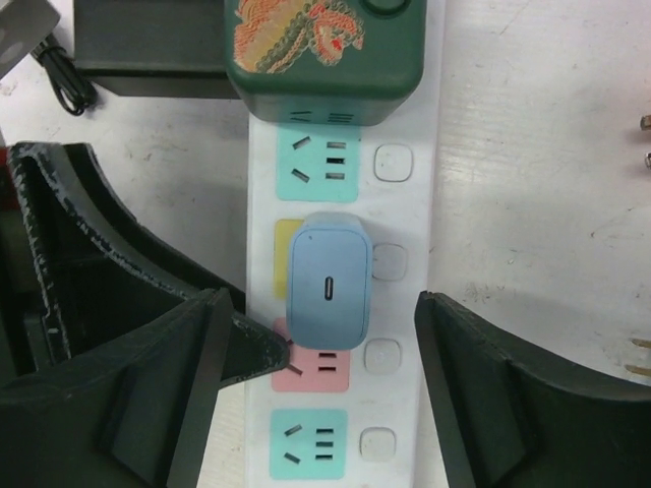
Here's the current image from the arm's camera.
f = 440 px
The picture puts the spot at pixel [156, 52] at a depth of 5.3 inches.
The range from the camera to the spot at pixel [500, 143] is 7.9 inches.
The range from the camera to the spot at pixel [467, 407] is 3.7 inches.
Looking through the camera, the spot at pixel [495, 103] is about 7.9 inches away.
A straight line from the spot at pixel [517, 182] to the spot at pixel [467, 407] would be 5.4 inches long.
